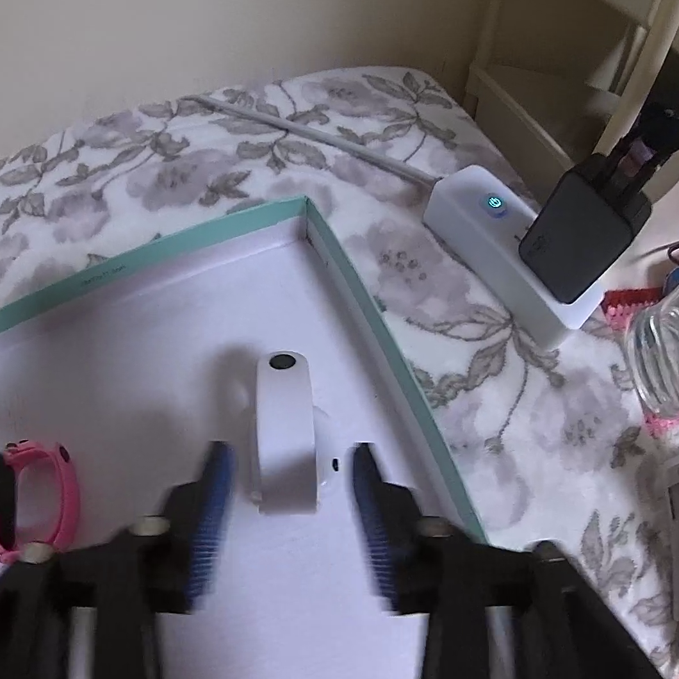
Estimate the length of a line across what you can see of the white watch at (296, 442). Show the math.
Actual size ≈ 5.7 cm
Endpoints: (293, 512), (300, 354)
Size in the image = sqrt((300 - 293)^2 + (512 - 354)^2) = 158 px
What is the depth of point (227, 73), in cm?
30.1
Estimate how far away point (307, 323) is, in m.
0.193
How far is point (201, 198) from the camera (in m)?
0.233
